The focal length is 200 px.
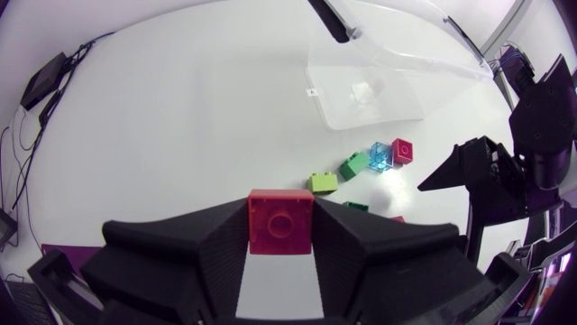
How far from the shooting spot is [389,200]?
0.263m

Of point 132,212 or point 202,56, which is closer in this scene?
point 132,212

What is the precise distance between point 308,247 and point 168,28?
0.528 m

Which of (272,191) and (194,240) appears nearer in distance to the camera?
(194,240)

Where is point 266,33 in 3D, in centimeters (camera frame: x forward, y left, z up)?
(38.2, 2.9, 23.8)

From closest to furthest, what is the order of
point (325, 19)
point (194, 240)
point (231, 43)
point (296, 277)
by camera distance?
point (194, 240)
point (325, 19)
point (296, 277)
point (231, 43)

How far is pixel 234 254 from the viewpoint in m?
0.070

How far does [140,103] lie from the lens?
0.957ft

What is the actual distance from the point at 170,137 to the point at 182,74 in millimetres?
127

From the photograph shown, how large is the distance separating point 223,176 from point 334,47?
0.284 m

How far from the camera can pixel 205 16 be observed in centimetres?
40.3

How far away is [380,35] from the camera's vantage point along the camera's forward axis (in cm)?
29.7

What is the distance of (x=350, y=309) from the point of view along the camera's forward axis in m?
0.042

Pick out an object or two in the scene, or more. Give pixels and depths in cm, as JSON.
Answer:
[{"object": "red brick", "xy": [280, 221], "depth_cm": 9.4}]

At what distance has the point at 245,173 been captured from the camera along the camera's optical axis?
26.3 cm

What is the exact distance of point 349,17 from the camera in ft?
0.493

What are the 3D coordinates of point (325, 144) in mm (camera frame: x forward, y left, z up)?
(289, -65, 3)

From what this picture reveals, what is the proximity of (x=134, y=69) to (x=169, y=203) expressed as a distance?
294mm
